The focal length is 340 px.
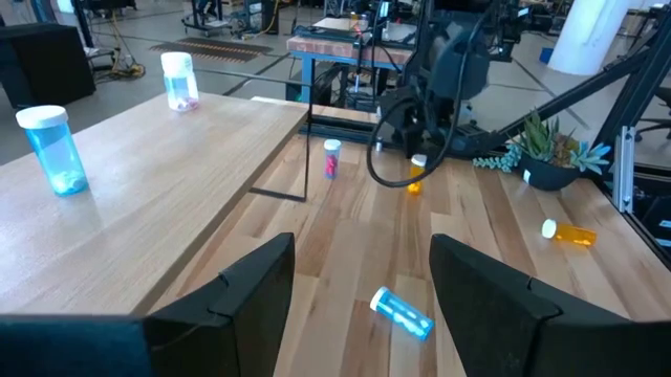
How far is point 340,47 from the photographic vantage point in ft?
5.506

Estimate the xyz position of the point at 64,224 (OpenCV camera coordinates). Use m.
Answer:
(-0.185, 0.023, 0.227)

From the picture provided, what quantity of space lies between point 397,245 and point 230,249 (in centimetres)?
21.8

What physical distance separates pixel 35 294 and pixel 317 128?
1.939 feet

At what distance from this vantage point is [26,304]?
0.574 ft

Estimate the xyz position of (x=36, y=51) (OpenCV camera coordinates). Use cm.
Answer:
(-217.3, -100.6, 242.1)

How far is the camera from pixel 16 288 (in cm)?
18.2

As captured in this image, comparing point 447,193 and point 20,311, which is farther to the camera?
point 447,193

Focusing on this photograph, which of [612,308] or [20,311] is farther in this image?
[612,308]

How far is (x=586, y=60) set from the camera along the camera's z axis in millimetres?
3811

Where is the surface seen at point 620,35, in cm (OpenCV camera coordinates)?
(328.9, -182.2, 391.2)

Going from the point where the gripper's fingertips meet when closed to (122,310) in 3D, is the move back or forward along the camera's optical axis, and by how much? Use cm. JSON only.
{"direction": "forward", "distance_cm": 6.7}

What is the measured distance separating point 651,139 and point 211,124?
4.255 metres

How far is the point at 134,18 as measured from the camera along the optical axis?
193.79 inches

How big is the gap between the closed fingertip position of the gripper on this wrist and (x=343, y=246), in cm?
34.1

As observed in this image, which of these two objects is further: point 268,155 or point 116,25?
point 116,25

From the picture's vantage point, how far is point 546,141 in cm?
56.8

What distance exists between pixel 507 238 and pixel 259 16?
574.6 centimetres

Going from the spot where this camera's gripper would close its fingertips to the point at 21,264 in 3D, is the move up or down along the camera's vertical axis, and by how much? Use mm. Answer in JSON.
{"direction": "down", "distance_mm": 24}

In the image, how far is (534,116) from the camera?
0.587 meters

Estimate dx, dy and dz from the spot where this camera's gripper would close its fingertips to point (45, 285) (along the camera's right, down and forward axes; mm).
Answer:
(-171, 33, 76)

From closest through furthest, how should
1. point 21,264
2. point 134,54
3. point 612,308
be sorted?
point 21,264 → point 612,308 → point 134,54

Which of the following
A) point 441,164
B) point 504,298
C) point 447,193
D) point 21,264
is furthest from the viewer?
point 441,164

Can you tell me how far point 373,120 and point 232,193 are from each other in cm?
56.3

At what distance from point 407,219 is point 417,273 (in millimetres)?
108

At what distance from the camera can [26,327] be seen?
34 millimetres

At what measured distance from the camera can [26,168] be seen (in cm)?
28.0
